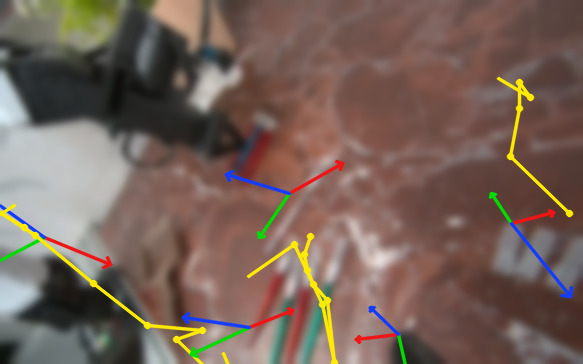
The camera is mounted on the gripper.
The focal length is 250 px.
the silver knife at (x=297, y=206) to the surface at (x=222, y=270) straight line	6 inches
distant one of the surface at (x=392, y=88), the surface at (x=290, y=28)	The surface at (x=290, y=28)
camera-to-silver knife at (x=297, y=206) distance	14 inches
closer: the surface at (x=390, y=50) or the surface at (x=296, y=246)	The surface at (x=296, y=246)
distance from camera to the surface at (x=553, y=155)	10 inches
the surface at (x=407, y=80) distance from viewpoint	14 inches
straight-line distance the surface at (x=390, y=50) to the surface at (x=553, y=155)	9 inches
